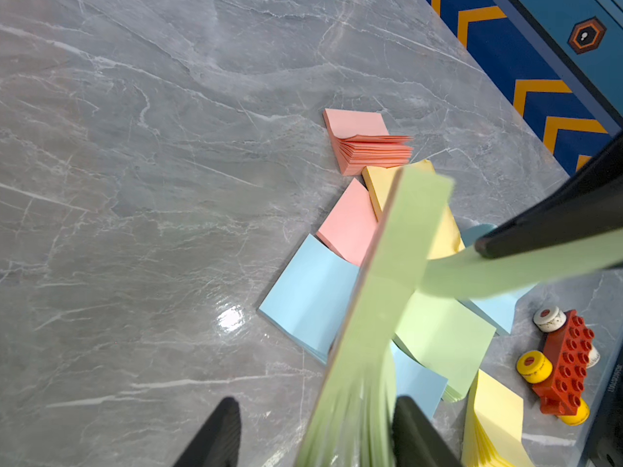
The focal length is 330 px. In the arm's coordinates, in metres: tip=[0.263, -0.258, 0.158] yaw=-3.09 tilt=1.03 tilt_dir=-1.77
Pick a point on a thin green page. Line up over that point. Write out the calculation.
Thin green page: at (464, 275)
Going straight down, the gripper lands at: (319, 413)
Error right in the image ~ 0.034 m
Error up in the image ~ 0.033 m
Image right, in the arm's axes = (cos(yaw), sin(yaw)) = (cos(-3.09), sin(-3.09)) = (-0.999, -0.052)
Image up, in the arm's axes = (-sin(yaw), cos(yaw)) = (0.052, -0.999)
Move = error right * image right + error up * image up = 0.034 * (-0.999, -0.052) + 0.033 * (0.052, -0.999) = (-0.032, -0.035) m
Goal = tip + move = (0.263, -0.258) + (-0.032, -0.035) = (0.231, -0.293) m
Distance to move = sqrt((-0.032)**2 + (-0.035)**2) = 0.047 m
Lined up before moving (within 0.02 m)? 0.047 >= 0.02, so no
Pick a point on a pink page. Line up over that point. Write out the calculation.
Pink page: at (346, 230)
Going straight down, the gripper lands at: (319, 413)
Error right in the image ~ 0.082 m
Error up in the image ~ 0.143 m
Image right, in the arm's axes = (cos(yaw), sin(yaw)) = (cos(-3.09), sin(-3.09)) = (-0.999, -0.052)
Image up, in the arm's axes = (-sin(yaw), cos(yaw)) = (0.052, -0.999)
Move = error right * image right + error up * image up = 0.082 * (-0.999, -0.052) + 0.143 * (0.052, -0.999) = (-0.074, -0.147) m
Goal = tip + move = (0.263, -0.258) + (-0.074, -0.147) = (0.189, -0.405) m
Distance to move = sqrt((-0.074)**2 + (-0.147)**2) = 0.165 m
Lined up before moving (within 0.02 m)? 0.165 >= 0.02, so no
